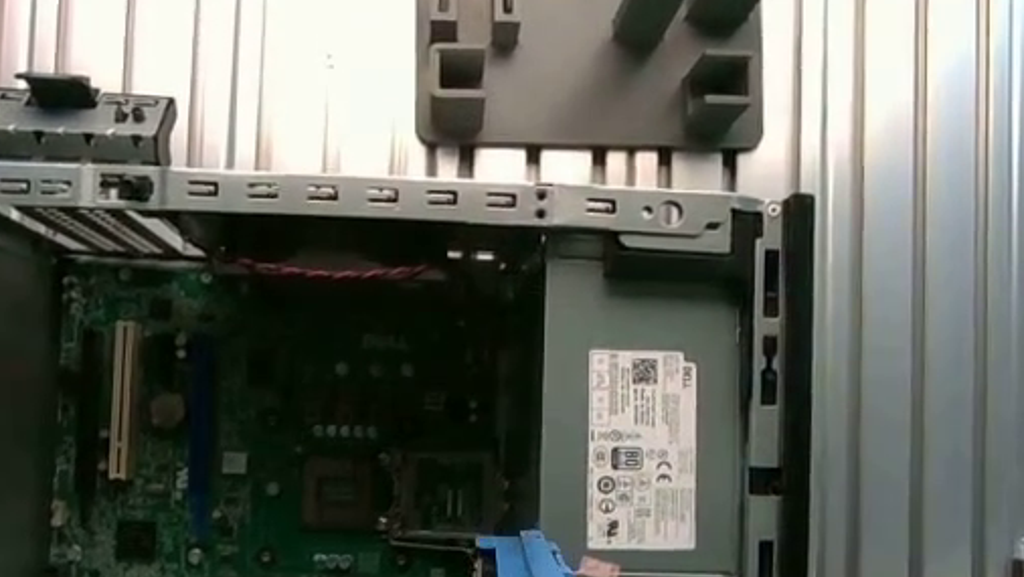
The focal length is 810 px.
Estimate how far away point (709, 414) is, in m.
0.313
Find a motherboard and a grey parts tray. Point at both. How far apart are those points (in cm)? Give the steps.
Motherboard: at (284, 472), depth ≈ 44.2 cm
Grey parts tray: at (608, 29), depth ≈ 47.1 cm
Offset in the image plane ≈ 31.7 cm
Depth offset = 47.1 - 44.2 = 2.9 cm
Distance = √(offset in the image plane² + depth offset²) = √(31.7² + 2.9²) = 31.8 cm
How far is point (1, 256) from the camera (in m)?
0.388
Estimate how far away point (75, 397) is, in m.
0.437
